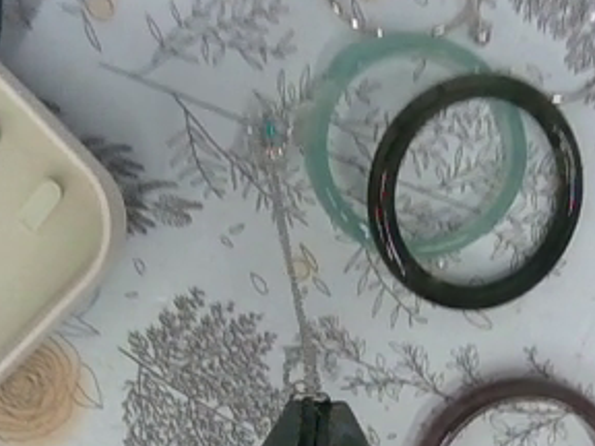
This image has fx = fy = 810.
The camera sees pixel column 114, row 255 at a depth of 24.7cm.
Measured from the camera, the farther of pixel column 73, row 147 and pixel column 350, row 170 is pixel column 350, row 170.
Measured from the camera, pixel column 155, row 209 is 27.2cm away.
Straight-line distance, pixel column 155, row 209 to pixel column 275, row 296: 4.9cm.
